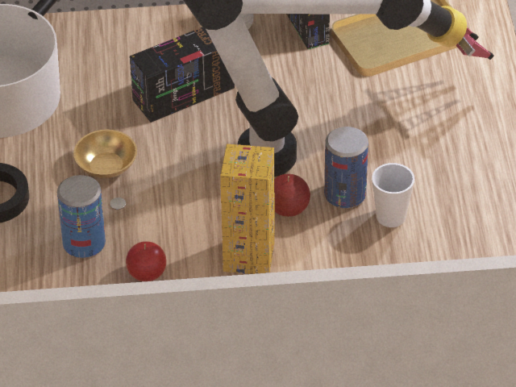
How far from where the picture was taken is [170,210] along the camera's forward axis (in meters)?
3.351

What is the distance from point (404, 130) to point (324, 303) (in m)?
0.851

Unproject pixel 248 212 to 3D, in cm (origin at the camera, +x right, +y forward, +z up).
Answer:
(-1.4, 315.8, -2.8)

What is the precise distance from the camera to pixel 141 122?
3.487 metres

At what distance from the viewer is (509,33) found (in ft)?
11.909

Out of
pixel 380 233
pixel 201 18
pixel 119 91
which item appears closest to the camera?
pixel 201 18

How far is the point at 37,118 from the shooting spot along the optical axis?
3.469 meters

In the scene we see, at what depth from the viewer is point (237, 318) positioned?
8.775 feet

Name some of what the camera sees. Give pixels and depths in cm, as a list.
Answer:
- bowl (105, 153): 343.4 cm

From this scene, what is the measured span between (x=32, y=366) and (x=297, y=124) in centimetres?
91.2

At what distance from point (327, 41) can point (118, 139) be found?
16.55 inches

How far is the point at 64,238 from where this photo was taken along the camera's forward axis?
3.268 metres

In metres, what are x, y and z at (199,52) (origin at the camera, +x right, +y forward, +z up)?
(-0.094, 3.456, 0.228)

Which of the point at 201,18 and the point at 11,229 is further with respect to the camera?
the point at 11,229

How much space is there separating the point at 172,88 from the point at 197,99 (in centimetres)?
6.7

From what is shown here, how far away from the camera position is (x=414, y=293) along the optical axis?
105.11 inches

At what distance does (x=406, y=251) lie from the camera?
3.288 metres

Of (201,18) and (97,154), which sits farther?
(97,154)
